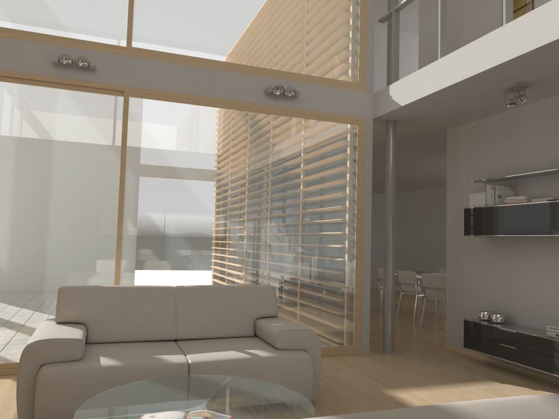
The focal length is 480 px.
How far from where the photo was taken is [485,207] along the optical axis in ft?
16.5

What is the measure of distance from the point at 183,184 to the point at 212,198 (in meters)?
0.32

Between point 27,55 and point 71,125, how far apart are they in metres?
0.72

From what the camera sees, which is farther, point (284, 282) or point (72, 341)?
point (284, 282)

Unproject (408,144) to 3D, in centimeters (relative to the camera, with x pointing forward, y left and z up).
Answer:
(707, -188, 94)

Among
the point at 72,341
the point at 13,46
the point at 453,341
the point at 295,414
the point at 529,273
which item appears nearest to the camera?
the point at 295,414

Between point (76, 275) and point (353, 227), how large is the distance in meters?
2.94

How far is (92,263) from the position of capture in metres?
4.54

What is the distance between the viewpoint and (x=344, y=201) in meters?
5.48

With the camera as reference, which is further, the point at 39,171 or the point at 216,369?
the point at 39,171

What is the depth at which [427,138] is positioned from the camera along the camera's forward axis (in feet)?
21.8

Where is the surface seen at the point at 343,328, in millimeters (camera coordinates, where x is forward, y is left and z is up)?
(5389, -714, -1322)

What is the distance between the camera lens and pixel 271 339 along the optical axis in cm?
369

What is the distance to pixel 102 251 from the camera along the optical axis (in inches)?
180

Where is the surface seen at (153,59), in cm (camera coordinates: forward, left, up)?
(481, 126, 149)

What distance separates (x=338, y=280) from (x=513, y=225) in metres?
1.87

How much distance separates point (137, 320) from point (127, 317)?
8cm

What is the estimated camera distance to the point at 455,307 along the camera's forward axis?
228 inches

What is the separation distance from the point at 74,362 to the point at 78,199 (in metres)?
1.87

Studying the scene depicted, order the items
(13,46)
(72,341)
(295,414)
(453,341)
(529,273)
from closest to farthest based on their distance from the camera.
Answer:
(295,414) → (72,341) → (13,46) → (529,273) → (453,341)

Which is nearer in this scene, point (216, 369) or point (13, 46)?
point (216, 369)

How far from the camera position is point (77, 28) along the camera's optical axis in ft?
15.1

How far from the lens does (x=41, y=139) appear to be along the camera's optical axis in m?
4.45
